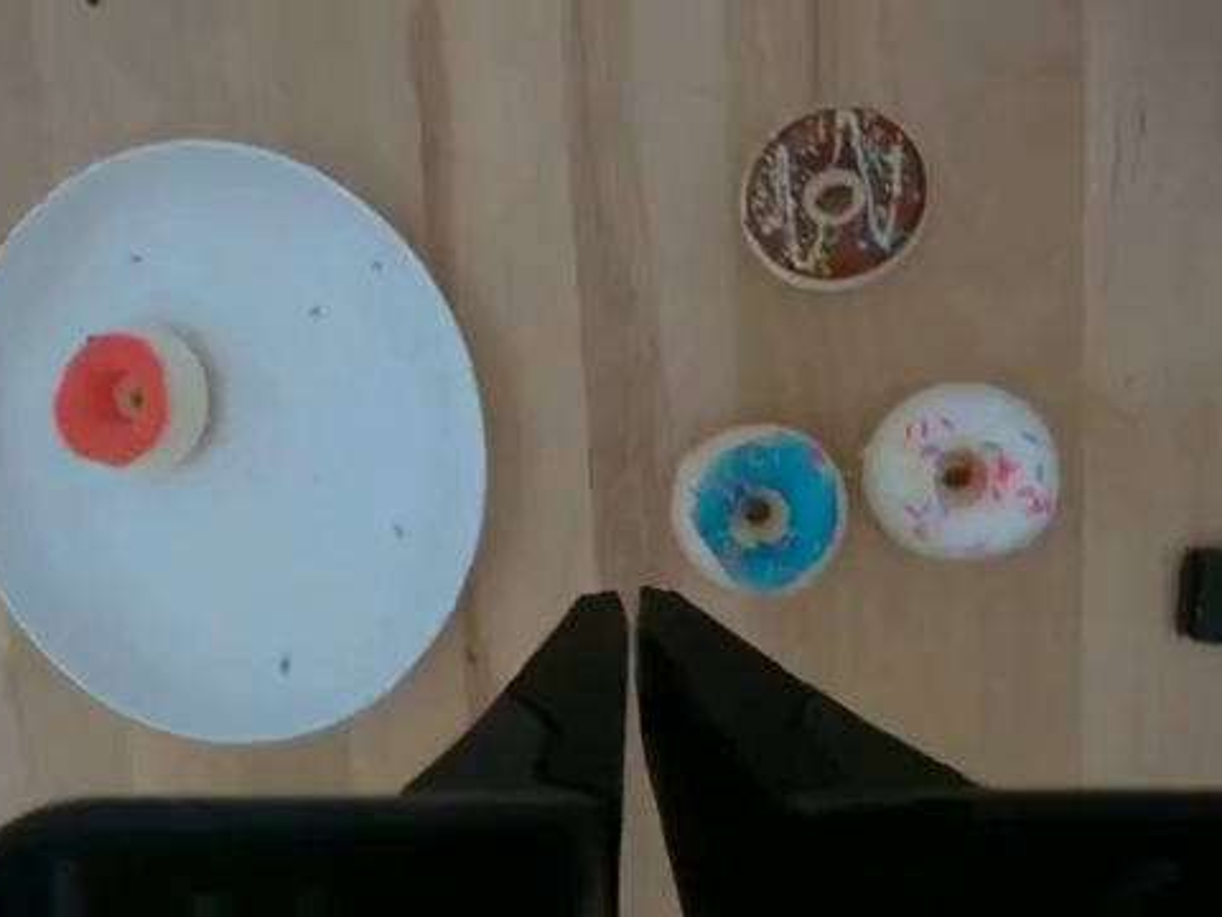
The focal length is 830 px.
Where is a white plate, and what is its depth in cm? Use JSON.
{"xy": [309, 281], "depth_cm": 26.6}
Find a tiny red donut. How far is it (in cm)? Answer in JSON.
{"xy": [131, 401], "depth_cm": 27.0}
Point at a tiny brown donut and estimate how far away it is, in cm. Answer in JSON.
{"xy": [836, 199], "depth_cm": 22.1}
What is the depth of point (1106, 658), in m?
0.240
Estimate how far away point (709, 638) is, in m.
0.089
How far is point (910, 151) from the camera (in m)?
0.216
